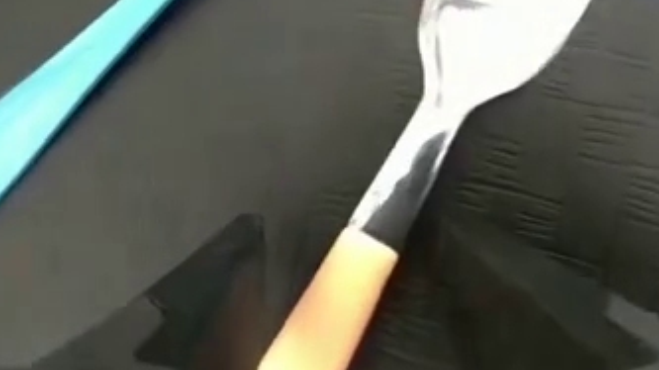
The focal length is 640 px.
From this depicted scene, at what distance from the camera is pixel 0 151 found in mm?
126

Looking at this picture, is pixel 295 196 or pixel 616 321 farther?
pixel 295 196

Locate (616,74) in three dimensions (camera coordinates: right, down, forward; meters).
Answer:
(0.044, -0.017, 0.100)

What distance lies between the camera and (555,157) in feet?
0.337

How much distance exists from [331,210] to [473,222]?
0.024 m

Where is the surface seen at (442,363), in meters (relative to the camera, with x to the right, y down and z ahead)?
(0.018, 0.029, 0.110)

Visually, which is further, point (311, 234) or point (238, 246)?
point (311, 234)

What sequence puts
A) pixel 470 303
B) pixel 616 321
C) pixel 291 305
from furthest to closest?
pixel 291 305 → pixel 470 303 → pixel 616 321

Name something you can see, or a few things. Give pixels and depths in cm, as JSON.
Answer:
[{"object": "spoon", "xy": [97, 56], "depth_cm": 12.0}, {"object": "fork", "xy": [456, 107], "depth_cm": 10.3}]

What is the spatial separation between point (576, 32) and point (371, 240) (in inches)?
1.80

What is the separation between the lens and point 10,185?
4.97 inches

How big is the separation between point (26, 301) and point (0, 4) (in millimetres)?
61

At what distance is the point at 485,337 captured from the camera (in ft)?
0.293

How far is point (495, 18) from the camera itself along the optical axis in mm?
102

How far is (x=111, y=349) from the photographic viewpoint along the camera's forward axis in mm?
62

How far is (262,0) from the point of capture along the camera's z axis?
0.371 feet

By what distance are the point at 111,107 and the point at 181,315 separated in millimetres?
65

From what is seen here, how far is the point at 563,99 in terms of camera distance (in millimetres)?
102
